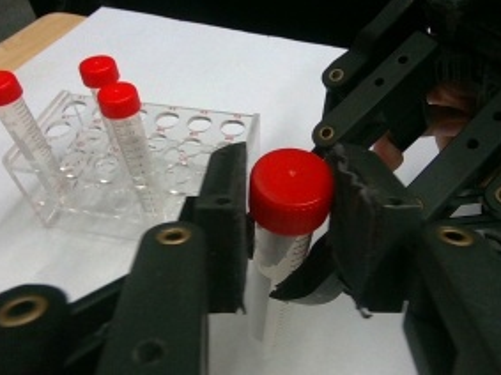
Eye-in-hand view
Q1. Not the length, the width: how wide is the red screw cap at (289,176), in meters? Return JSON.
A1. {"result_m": 0.018}

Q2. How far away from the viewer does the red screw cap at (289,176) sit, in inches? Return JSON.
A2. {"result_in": 3.4}

